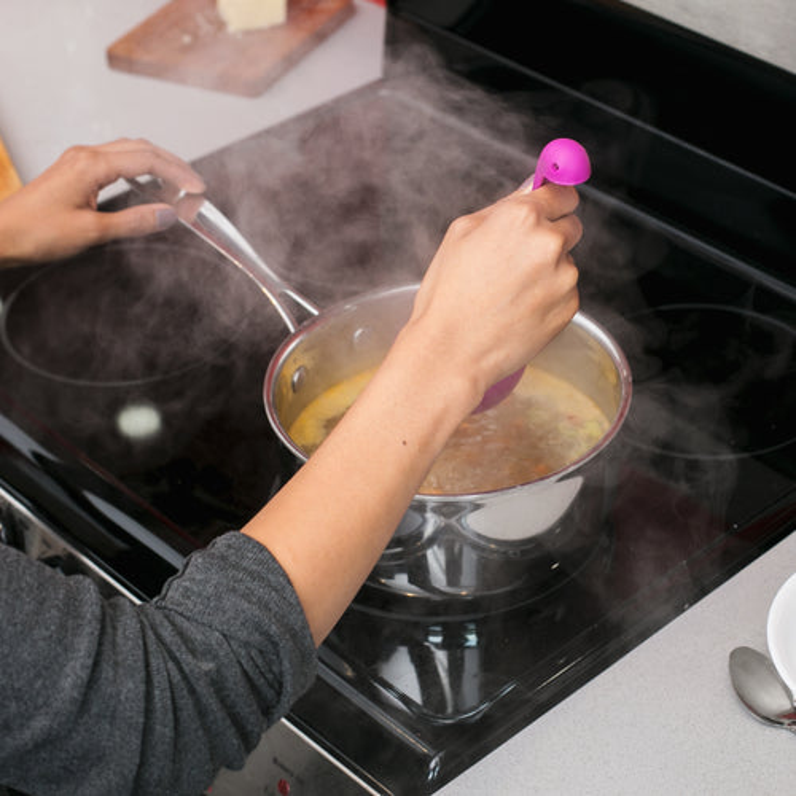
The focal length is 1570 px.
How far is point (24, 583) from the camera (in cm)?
68.9
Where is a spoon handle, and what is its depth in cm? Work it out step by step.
Pixel: (550, 171)
Edges: (486, 409), (569, 139)
Span in pixels = sqrt((569 - 486)^2 + (409 - 139)^2) = 282 px
Physical span ≈ 13.9 cm
Distance from the camera = focal length * physical span / span in pixels = 1570 * 13.9 / 282 = 77.4 cm
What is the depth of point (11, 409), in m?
0.971
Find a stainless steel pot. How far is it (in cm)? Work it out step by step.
Pixel: (438, 526)
Edges: (137, 187), (581, 559)
Span in pixels = sqrt((581 - 137)^2 + (559 - 187)^2) = 579 px
Physical span ≈ 31.0 cm
Distance from the camera = focal length * physical span / span in pixels = 1570 * 31.0 / 579 = 84.1 cm
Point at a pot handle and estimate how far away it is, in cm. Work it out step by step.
Pixel: (226, 244)
Edges: (136, 177), (317, 314)
Span in pixels = sqrt((317 - 136)^2 + (314 - 177)^2) = 227 px
Physical span ≈ 14.2 cm
Distance from the camera = focal length * physical span / span in pixels = 1570 * 14.2 / 227 = 98.2 cm
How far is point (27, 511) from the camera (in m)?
0.940
